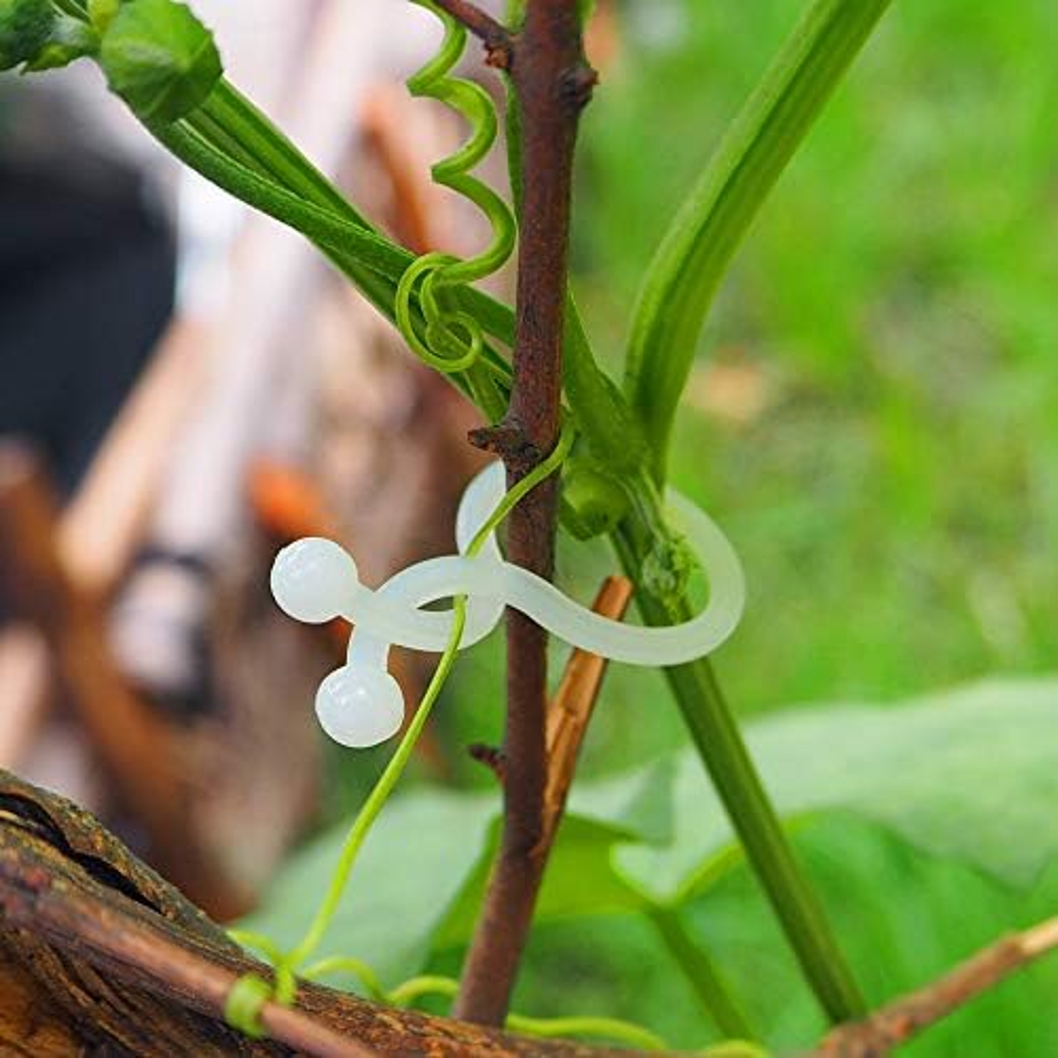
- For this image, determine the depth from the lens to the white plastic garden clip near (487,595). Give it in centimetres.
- 32.1 centimetres
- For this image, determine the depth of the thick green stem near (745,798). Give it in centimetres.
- 36.8 centimetres
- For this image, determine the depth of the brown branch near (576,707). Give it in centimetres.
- 36.1 centimetres
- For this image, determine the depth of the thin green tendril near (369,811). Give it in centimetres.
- 30.6 centimetres
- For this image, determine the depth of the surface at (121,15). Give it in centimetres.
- 28.7 centimetres
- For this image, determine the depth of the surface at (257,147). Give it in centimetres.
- 31.4 centimetres
